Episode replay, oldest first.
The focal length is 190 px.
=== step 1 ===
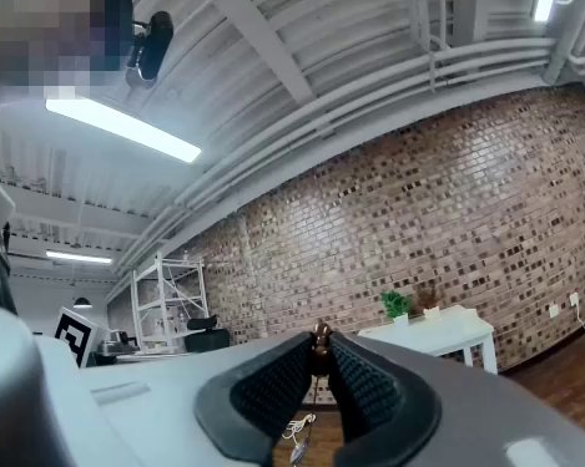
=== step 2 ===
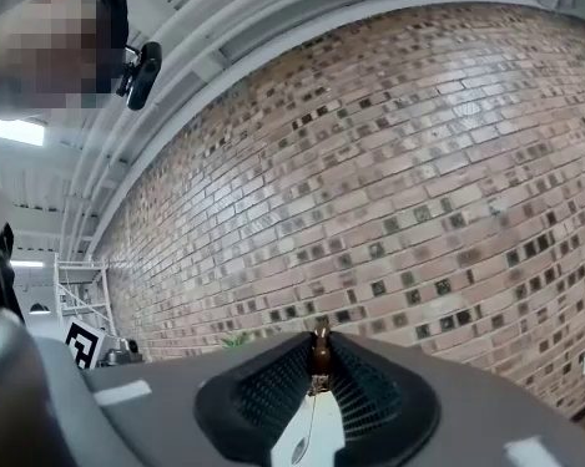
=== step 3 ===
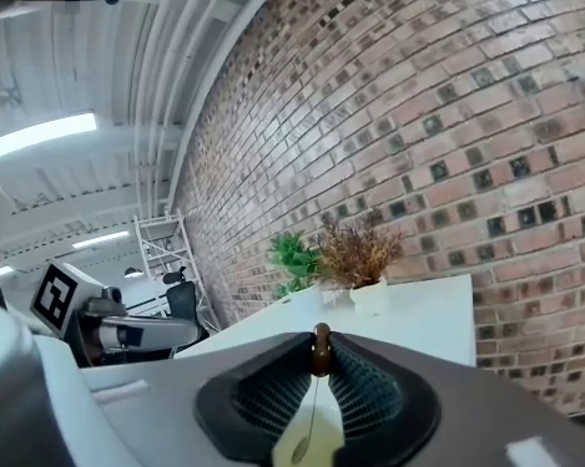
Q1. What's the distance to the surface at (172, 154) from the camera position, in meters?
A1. About 2.41 metres.

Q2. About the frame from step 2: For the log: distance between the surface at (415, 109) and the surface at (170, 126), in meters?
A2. About 1.66 metres.

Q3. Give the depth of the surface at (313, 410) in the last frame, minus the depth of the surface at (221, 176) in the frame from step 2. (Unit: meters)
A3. -0.71 metres.

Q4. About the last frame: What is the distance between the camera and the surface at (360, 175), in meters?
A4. About 0.56 metres.

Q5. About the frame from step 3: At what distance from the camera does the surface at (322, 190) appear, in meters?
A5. About 0.68 metres.

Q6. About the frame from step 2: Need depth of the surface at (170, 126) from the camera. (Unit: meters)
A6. About 1.30 metres.

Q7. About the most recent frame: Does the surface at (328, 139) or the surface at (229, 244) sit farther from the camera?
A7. The surface at (229, 244).

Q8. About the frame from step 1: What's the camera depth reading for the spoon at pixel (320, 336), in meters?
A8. About 0.10 metres.

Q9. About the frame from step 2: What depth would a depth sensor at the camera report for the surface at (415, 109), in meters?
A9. About 0.53 metres.

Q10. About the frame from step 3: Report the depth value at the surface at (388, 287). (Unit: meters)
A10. About 0.53 metres.

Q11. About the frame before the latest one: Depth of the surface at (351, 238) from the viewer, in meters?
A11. About 0.60 metres.

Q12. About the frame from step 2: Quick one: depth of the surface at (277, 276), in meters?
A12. About 0.71 metres.

